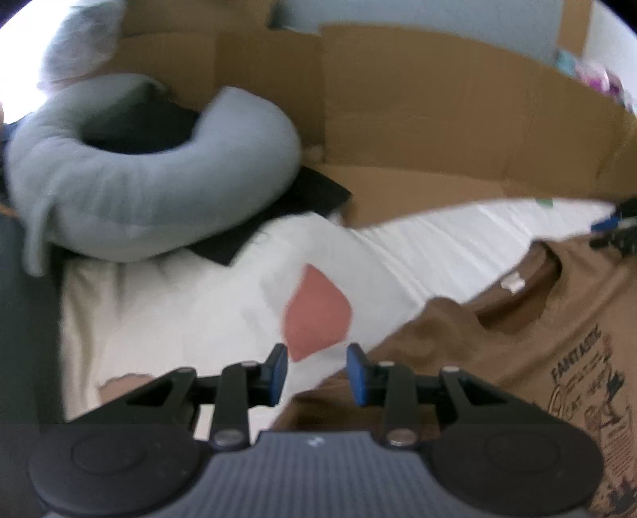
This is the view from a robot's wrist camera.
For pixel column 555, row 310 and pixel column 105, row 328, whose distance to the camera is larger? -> Pixel column 555, row 310.
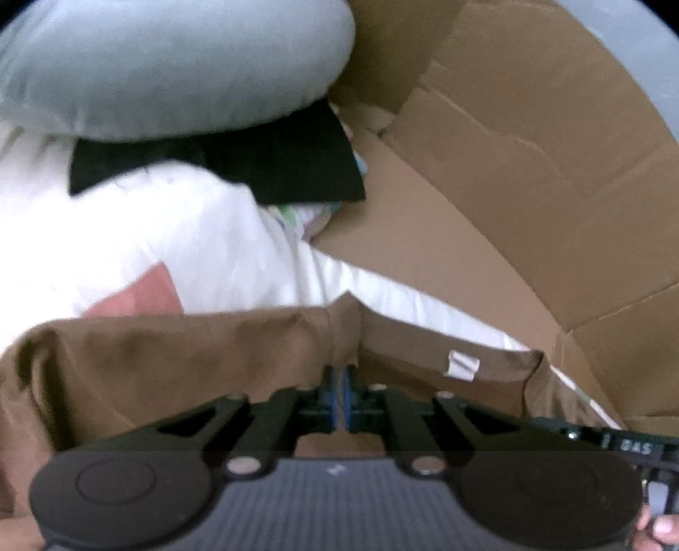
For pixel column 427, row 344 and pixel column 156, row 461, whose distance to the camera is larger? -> Pixel column 427, row 344.
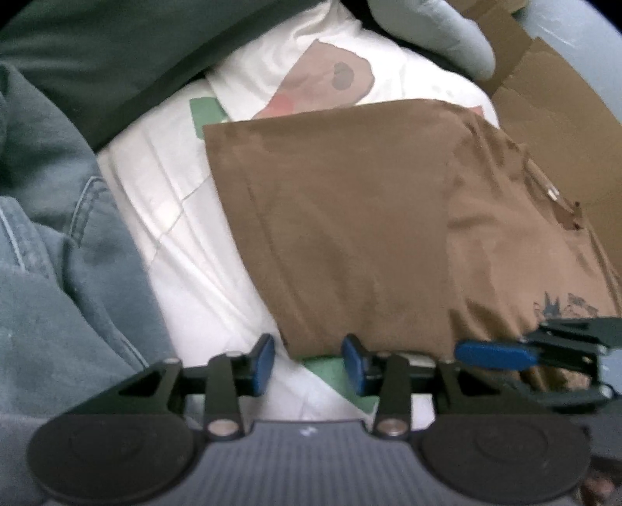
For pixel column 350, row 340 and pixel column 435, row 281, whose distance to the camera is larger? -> Pixel column 435, row 281.
